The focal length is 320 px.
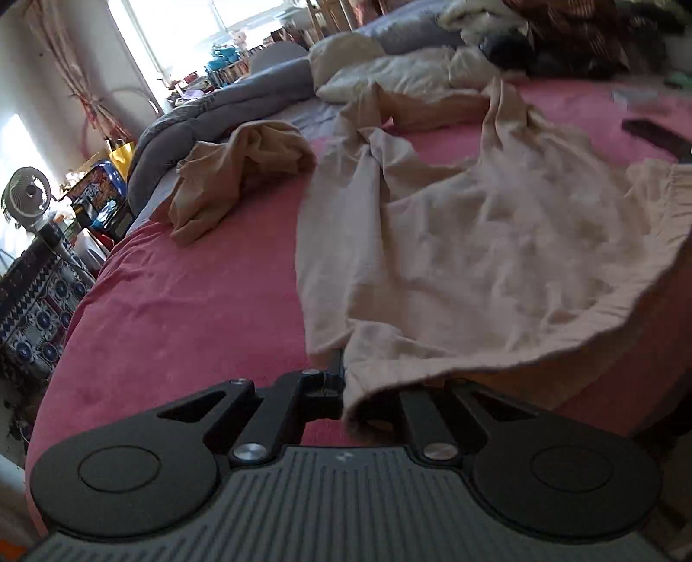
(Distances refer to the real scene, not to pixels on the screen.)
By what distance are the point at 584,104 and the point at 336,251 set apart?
51.6 cm

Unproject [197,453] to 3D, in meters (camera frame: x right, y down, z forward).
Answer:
(-0.031, 0.036, 0.056)

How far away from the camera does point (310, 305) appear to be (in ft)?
0.681

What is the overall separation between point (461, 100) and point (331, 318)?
0.368 m

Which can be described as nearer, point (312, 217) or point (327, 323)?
point (327, 323)

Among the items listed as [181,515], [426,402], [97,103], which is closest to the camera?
[181,515]

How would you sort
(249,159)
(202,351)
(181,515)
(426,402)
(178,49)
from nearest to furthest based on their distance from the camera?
1. (181,515)
2. (426,402)
3. (202,351)
4. (249,159)
5. (178,49)

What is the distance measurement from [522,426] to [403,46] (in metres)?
1.205

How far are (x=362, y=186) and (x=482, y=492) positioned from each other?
0.887ft

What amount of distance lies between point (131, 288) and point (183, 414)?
0.385 metres

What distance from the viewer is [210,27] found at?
6.719 ft

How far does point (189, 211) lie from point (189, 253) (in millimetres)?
70

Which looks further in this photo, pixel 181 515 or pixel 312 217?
pixel 312 217

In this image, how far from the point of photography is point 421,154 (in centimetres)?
34.8

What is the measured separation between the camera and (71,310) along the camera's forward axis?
1051 mm

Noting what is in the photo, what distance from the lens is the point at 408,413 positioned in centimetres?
7.9

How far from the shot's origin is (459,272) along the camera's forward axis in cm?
19.0

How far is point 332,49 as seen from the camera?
855 millimetres

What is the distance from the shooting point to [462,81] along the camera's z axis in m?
0.532

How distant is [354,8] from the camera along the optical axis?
1678 millimetres

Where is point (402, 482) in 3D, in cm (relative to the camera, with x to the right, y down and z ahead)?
(1.0, 3.7, 5.2)

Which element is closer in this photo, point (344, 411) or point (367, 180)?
point (344, 411)

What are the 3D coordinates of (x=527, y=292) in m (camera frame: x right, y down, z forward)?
(0.099, 0.006, 0.160)
